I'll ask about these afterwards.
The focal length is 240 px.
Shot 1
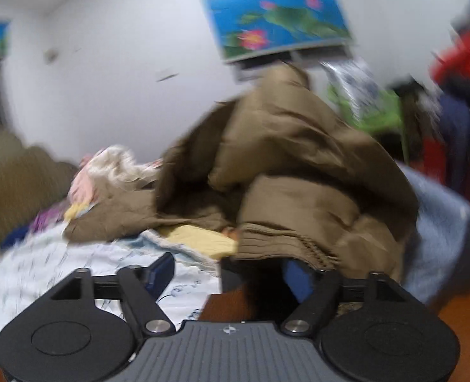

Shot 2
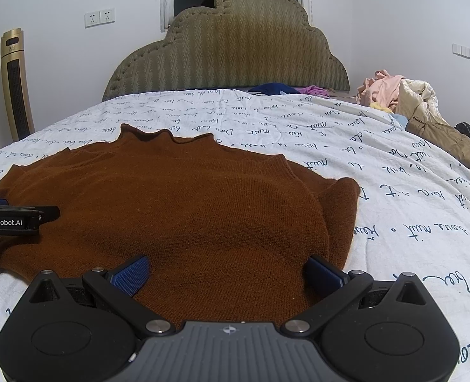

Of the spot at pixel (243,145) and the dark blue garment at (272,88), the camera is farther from the dark blue garment at (272,88).
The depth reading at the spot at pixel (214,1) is four feet.
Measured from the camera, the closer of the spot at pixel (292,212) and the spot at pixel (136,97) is the spot at pixel (292,212).
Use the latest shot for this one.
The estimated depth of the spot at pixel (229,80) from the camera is five feet.
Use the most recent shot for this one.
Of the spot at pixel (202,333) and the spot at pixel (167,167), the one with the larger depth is the spot at pixel (167,167).
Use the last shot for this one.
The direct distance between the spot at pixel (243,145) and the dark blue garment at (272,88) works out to three feet.
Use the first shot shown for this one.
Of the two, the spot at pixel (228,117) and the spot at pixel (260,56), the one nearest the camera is the spot at pixel (228,117).
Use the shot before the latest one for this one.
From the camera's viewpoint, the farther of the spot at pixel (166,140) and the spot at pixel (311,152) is the spot at pixel (166,140).
